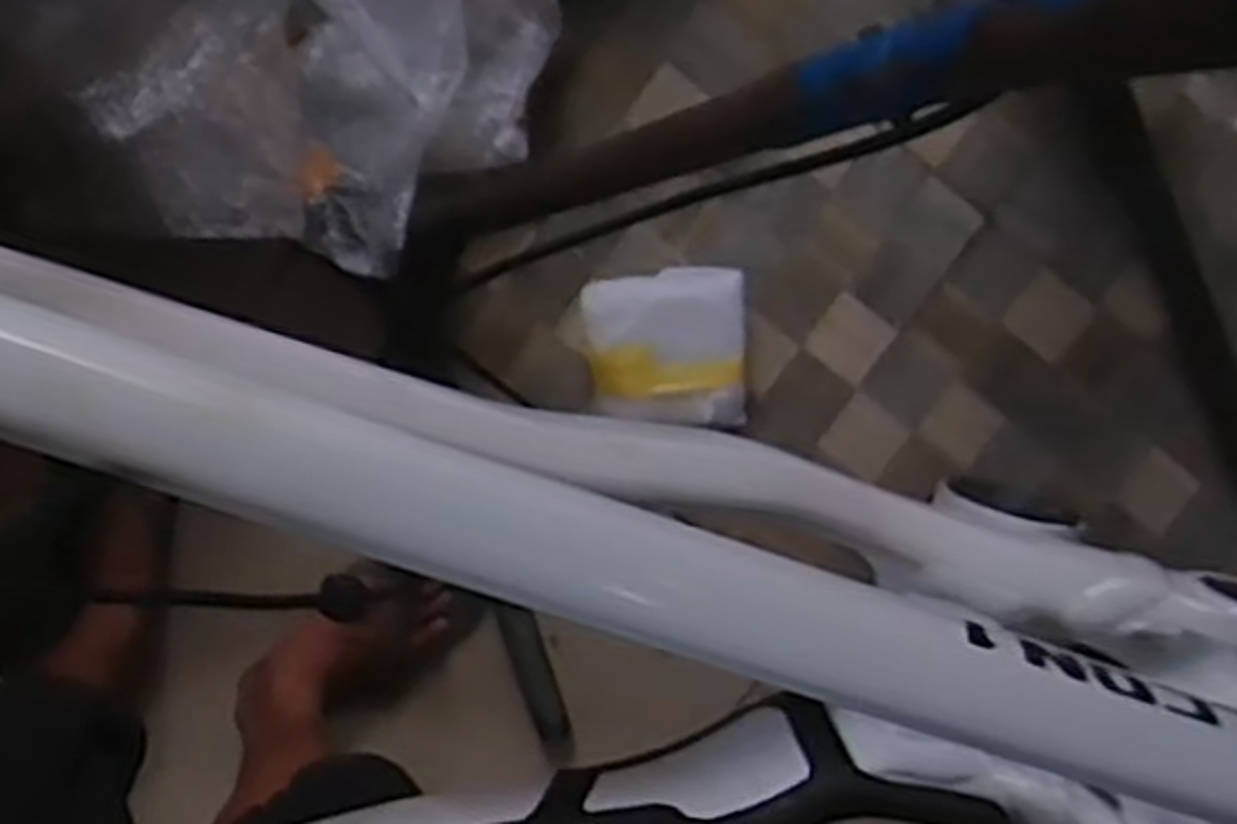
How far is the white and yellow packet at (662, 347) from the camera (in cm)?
120.7
